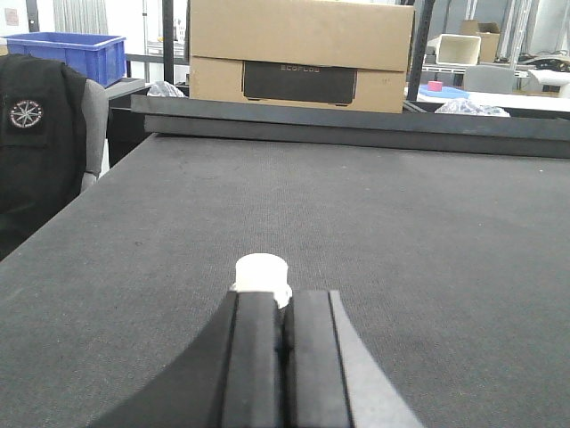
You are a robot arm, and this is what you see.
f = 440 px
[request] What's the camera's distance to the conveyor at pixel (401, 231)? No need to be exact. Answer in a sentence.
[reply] The scene depth at the conveyor at pixel (401, 231) is 0.55 meters.
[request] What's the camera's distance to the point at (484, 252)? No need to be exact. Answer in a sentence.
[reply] In this image, the depth of the point at (484, 252) is roughly 0.50 meters.
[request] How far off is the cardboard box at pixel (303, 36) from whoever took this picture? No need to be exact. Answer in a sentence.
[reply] In camera coordinates, the cardboard box at pixel (303, 36) has a depth of 0.93 meters.
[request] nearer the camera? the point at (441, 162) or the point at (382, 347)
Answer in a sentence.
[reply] Between the point at (441, 162) and the point at (382, 347), the one more in the foreground is the point at (382, 347).
